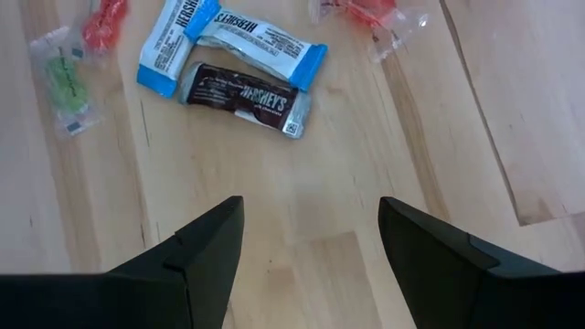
- How far is it from the fingertips to the green sweet at x=67, y=87? Report lengths in cm. A rough figure will do. Leave out the unit.
= 23
